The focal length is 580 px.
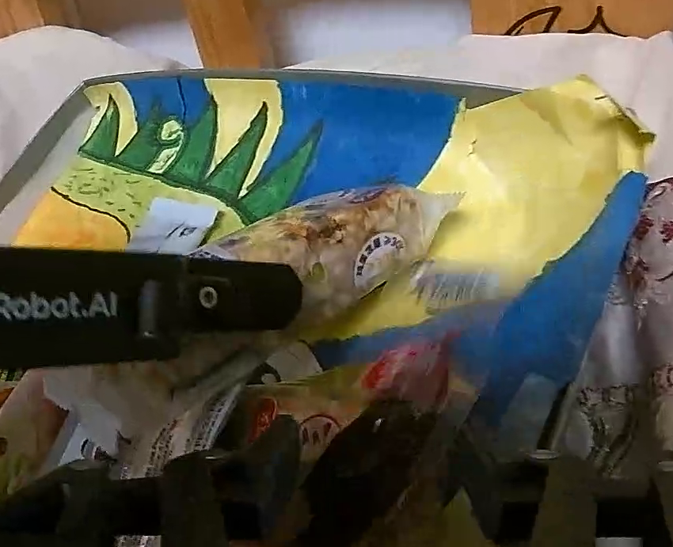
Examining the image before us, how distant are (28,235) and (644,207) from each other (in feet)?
1.15

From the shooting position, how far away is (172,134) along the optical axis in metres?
0.34

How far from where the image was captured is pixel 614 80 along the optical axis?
24.0 cm

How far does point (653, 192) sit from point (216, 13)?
30.0 cm

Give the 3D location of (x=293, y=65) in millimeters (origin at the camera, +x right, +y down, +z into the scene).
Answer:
(-32, -150, 411)

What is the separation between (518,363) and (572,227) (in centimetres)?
5.5

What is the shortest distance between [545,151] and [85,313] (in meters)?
0.18

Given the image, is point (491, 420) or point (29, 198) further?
point (29, 198)

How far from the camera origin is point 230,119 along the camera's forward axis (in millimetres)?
315

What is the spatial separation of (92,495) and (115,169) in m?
0.31

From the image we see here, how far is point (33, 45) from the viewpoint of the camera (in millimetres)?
394

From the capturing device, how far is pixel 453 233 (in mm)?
236

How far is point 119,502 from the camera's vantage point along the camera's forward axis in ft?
0.27

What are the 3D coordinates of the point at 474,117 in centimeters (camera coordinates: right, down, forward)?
(5.8, -6.6, 24.2)

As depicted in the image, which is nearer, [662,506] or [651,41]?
[662,506]

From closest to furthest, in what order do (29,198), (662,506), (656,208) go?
(662,506) → (656,208) → (29,198)

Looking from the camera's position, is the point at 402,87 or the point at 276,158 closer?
the point at 402,87

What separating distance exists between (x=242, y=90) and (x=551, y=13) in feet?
0.58

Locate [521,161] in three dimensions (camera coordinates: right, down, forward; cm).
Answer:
(7.4, -4.5, 22.8)

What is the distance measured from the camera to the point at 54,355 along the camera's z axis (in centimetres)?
9.5

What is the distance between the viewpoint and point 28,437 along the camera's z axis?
0.665 feet

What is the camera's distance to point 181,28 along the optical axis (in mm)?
402

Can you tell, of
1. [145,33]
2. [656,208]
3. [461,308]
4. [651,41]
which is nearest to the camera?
[656,208]
